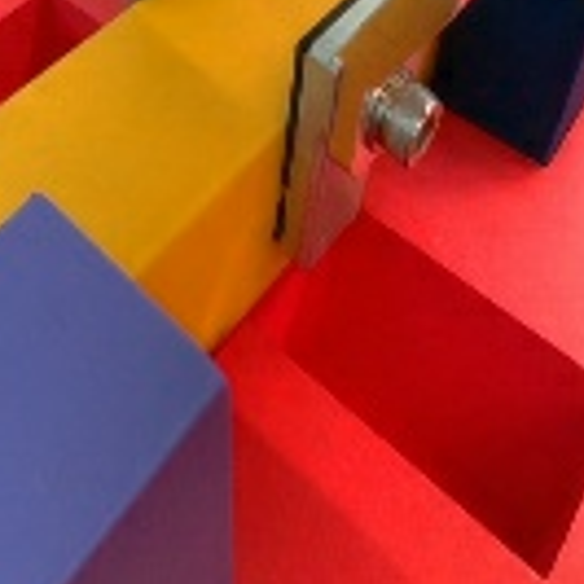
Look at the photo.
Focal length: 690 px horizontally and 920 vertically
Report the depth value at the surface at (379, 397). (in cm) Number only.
17.8
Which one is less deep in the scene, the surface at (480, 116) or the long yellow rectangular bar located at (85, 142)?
long yellow rectangular bar located at (85, 142)
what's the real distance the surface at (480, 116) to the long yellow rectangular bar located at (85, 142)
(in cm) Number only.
9.6
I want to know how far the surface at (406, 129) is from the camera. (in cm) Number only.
11.2
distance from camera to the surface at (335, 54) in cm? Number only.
10.6
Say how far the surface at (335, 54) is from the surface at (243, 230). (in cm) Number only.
3.0
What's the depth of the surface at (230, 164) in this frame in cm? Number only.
11.3
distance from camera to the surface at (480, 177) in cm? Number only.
16.1
